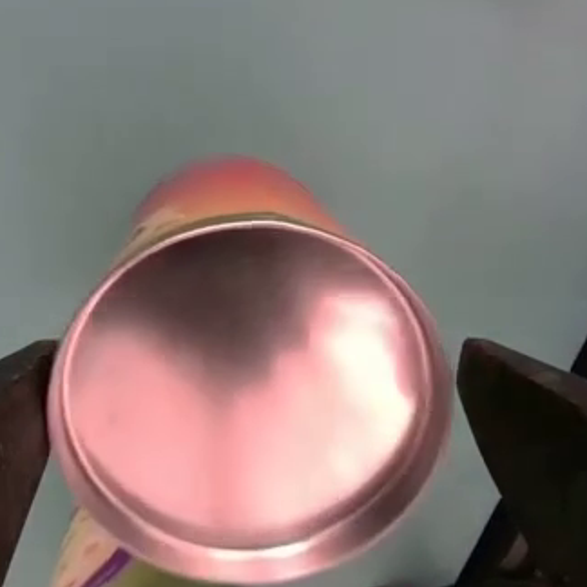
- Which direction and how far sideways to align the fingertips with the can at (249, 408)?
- 0.2 inches left
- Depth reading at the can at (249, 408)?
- about 4.3 inches
